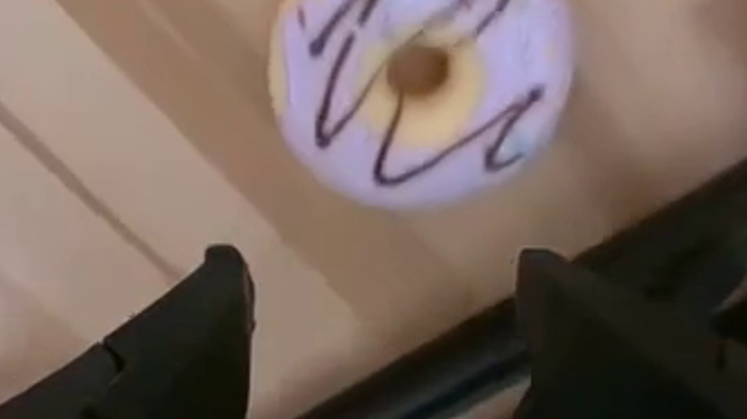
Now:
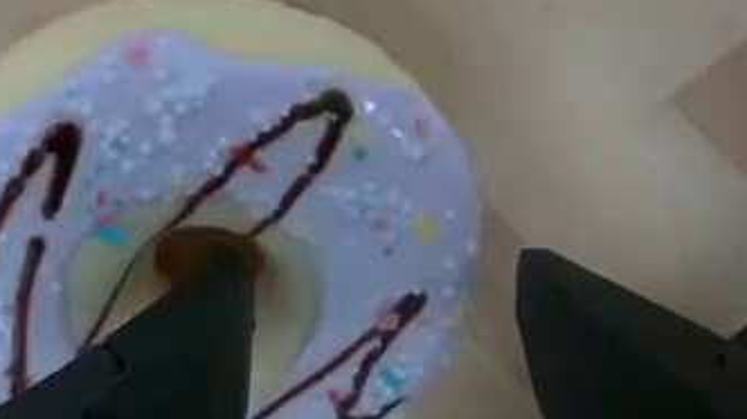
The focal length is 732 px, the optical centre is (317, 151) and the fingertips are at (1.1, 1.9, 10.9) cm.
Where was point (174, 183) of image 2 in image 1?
[425, 11]
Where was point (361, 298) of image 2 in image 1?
[509, 85]
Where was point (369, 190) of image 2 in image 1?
[524, 25]
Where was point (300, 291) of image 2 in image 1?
[475, 79]
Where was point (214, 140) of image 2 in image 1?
out of view
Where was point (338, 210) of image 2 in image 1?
[506, 34]
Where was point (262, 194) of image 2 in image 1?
[468, 21]
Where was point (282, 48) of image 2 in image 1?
out of view
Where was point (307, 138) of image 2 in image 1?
out of view
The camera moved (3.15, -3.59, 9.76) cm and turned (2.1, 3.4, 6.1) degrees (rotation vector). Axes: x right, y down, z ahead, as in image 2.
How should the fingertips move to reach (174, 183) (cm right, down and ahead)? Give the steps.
Match in image 1: (425, 11)
Lens distortion: small
Without the rotation = (425, 11) rotated by (-2.1, -3.4, -6.1) degrees = (367, 31)
Shift in x = 367 - 174 = 193 px
Pixels from centre = 367 - 317 = 50 px
Depth = (focal length · move right - pixels from centre · move ahead) / shift = (732 · 3.15 - 50 · 9.76) / 193 = (2305.8 - 488) / 193 = 1817.8 / 193 = 9.4 cm
Right of the camera = (x - centre x) · depth / focal length = (174 - 317) · 9.4 / 732 = -1.8 cm
Down from the camera = (y - centre y) · depth / focal length = (183 - 151) · 9.4 / 732 = 0.4 cm
Offset = (right, down, depth) - fingertips = (-1.8, 0.4, 9.4) - (1.1, 1.9, 10.9) = (-2.9, -1.5, -1.5) cm
If I closed now, would that point be between the fingertips? no
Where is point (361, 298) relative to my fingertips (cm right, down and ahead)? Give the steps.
Match in image 1: (509, 85)
Lens distortion: small
Without the rotation = (509, 85) rotated by (-2.1, -3.4, -6.1) degrees = (456, 95)
Shift in y = 95 - 298 = -203 px
Pixels from centre = 95 - 151 = -56 px
Depth = (focal length · move down - pixels from centre · move ahead) / shift = (732 · (-3.59) - (-56) · 9.76) / (-203) = (-2627.88 - (-546.56)) / (-203) = -2081.32 / (-203) = 10.3 cm
Right of the camera = (x - centre x) · depth / focal length = (361 - 317) · 10.3 / 732 = 0.6 cm
Down from the camera = (y - centre y) · depth / focal length = (298 - 151) · 10.3 / 732 = 2.1 cm
Offset = (right, down, depth) - fingertips = (0.6, 2.1, 10.3) - (1.1, 1.9, 10.9) = (-0.5, 0.2, -0.6) cm
If I closed now, would that point be between the fingertips? yes
